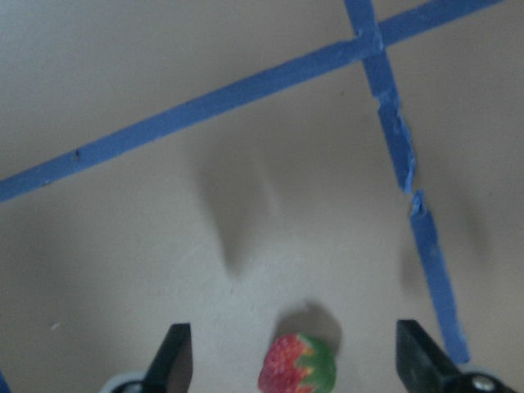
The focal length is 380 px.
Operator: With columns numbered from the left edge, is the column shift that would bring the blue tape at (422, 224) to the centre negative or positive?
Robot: Negative
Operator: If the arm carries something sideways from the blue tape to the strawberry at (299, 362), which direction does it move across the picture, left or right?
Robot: Left
